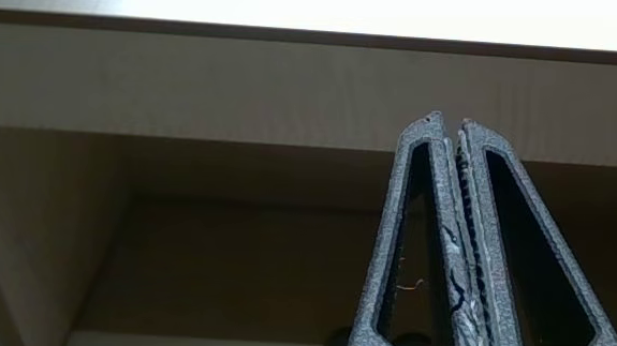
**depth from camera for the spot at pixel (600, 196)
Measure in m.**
1.50 m

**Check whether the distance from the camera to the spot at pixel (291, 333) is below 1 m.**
no

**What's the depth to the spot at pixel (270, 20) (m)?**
0.79 m

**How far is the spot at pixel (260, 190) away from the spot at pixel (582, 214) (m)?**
0.75 m

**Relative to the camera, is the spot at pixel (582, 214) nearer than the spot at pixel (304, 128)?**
no

